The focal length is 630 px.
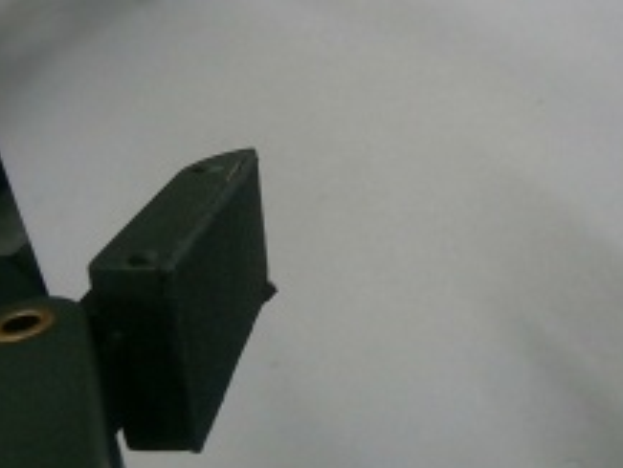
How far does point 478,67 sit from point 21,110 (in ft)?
0.851

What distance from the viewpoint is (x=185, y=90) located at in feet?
0.983

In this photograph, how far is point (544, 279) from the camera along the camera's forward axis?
16.1 cm

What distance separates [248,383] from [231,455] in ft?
0.067

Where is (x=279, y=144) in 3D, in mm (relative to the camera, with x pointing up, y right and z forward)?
(35, -11, 246)

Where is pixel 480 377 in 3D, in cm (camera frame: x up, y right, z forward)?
(-3.7, 4.3, 15.6)

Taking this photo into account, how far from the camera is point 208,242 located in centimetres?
8.6

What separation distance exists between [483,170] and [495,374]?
0.220ft

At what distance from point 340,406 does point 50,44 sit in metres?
0.318

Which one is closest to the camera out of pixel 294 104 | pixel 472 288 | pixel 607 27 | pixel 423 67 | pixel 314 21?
pixel 472 288

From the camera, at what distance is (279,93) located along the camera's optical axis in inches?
10.43

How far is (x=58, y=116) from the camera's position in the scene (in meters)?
0.342

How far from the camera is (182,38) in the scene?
1.080 feet

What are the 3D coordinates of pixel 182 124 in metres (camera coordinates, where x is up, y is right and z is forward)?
(0.048, -0.055, 0.285)

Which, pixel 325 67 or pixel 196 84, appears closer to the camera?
pixel 325 67

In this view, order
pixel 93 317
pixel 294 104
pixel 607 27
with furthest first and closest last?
pixel 294 104, pixel 607 27, pixel 93 317

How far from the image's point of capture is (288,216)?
0.221 meters

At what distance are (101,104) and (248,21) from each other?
85mm

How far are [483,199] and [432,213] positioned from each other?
17 millimetres

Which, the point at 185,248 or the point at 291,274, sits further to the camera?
the point at 291,274

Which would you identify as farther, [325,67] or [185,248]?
[325,67]

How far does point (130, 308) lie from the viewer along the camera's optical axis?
78mm

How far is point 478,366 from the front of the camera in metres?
0.158
